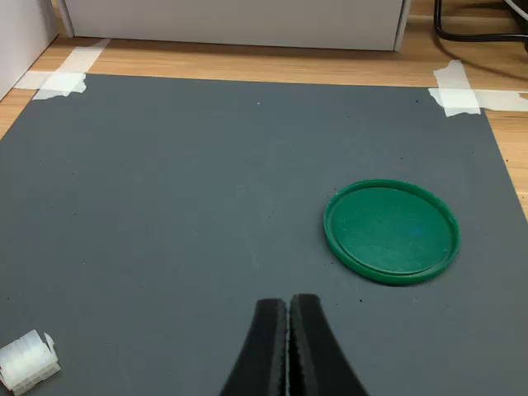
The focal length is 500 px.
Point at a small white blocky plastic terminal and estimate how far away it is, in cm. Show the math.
Pixel: (28, 360)
Endpoints: (15, 341), (39, 381)
Size in pixels = √((39 - 15)² + (381 - 341)²) = 47 px
Actual size ≈ 2.5 cm
Distance from the camera = focal length × actual size / size in pixels = 500 × 2.5 / 47 = 26.6 cm
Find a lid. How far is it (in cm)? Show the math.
Pixel: (391, 231)
Endpoints: (325, 211), (457, 251)
Size in pixels = √((457 - 325)² + (251 - 211)²) = 138 px
Actual size ≈ 8.5 cm
Distance from the camera = focal length × actual size / size in pixels = 500 × 8.5 / 138 = 30.8 cm
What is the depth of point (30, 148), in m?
0.402
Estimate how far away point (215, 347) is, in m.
0.272
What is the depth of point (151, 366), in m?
0.265
